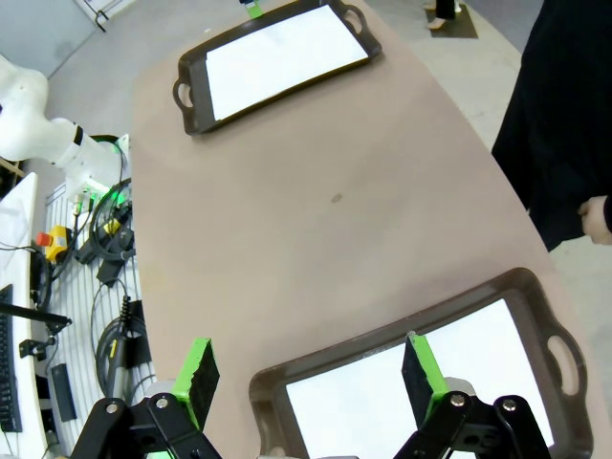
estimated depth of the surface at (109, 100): 200.3 centimetres.
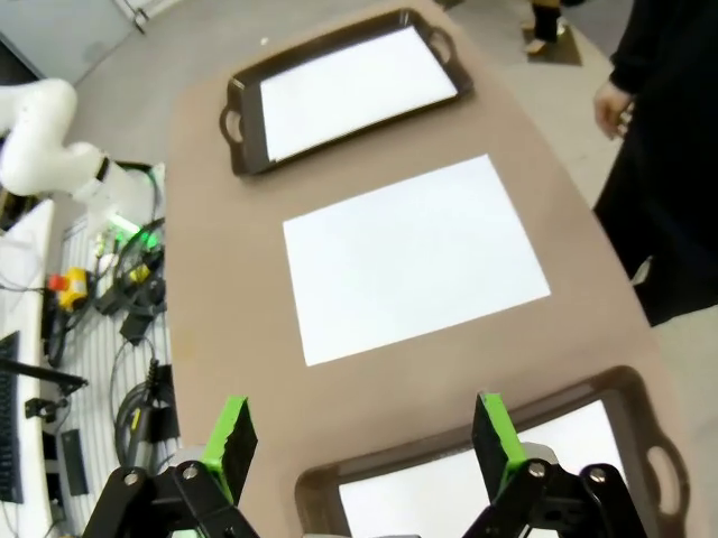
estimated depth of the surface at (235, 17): 206.7 centimetres.
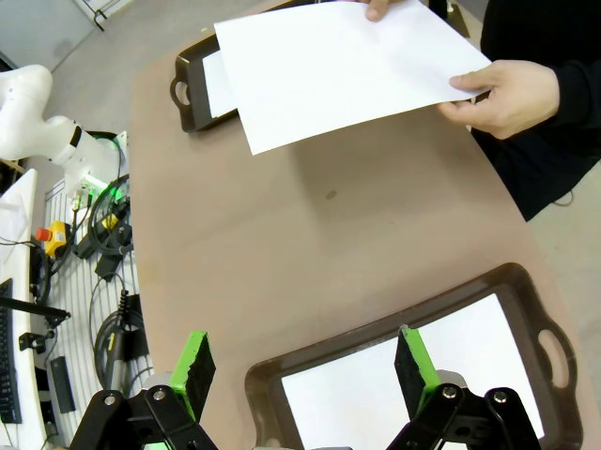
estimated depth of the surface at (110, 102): 195.2 centimetres.
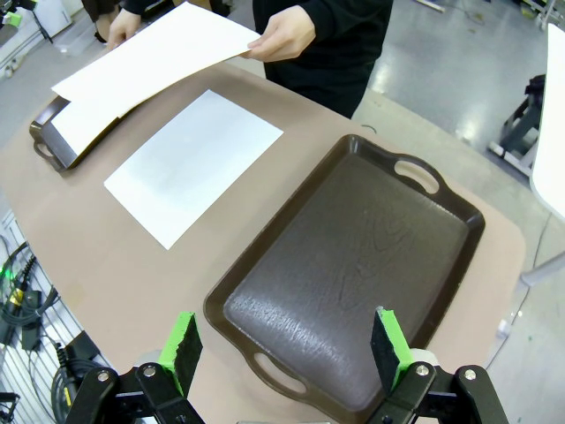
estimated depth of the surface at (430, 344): 37.7 centimetres.
